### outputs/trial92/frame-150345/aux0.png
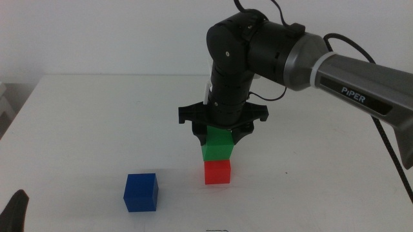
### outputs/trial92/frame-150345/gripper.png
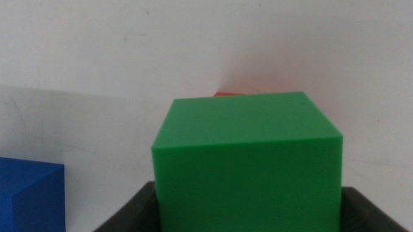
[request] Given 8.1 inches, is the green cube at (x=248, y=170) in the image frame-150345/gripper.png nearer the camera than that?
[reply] Yes
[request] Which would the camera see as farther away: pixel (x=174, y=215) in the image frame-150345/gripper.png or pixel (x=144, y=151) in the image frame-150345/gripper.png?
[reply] Pixel (x=144, y=151) in the image frame-150345/gripper.png
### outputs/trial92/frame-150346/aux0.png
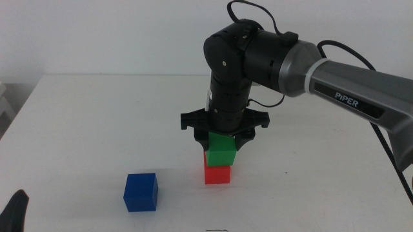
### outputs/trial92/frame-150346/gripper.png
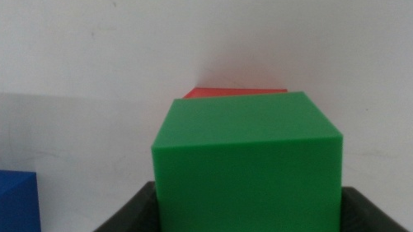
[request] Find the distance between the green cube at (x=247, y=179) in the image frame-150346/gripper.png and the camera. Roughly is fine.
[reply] Approx. 4 inches
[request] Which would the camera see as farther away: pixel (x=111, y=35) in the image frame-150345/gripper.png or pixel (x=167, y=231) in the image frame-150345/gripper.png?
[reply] Pixel (x=111, y=35) in the image frame-150345/gripper.png
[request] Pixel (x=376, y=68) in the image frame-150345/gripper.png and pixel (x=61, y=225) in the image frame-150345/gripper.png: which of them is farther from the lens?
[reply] Pixel (x=61, y=225) in the image frame-150345/gripper.png
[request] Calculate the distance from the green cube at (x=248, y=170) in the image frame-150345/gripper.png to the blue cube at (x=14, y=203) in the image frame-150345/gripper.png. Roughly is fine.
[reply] Approx. 6 inches
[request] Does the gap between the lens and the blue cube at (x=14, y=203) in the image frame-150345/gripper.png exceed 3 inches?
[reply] Yes
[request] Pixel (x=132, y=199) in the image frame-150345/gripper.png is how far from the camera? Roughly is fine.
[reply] Approx. 4 inches
